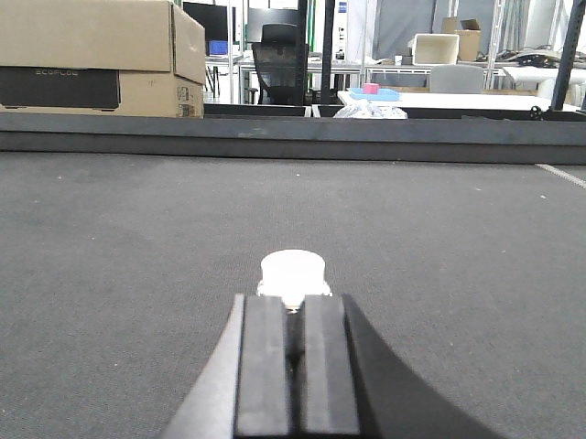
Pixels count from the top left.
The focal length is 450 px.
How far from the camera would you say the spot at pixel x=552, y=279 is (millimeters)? Approx. 488 millimeters.
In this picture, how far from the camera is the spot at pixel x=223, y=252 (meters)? Approx. 0.536 meters.
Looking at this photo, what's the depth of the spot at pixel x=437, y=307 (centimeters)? Approx. 43.1 centimeters.
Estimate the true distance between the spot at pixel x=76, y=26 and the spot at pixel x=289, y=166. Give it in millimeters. Approx. 503 millimeters.
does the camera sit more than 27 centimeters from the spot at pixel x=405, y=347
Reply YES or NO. YES.
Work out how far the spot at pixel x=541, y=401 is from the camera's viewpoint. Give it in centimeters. Approx. 32.1 centimeters.
